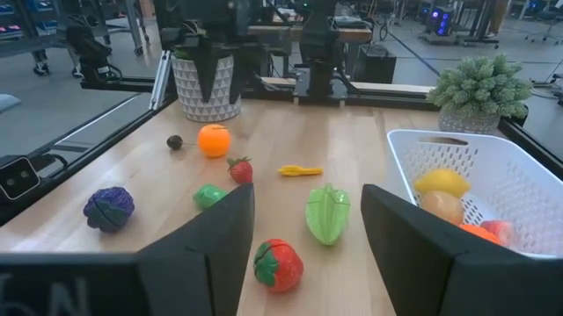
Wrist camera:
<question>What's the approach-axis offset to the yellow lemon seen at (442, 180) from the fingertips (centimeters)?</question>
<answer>22.4 centimeters</answer>
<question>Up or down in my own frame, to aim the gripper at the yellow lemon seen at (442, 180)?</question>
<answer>down</answer>
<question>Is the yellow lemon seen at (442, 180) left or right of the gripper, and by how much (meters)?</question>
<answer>right: 0.191 meters</answer>
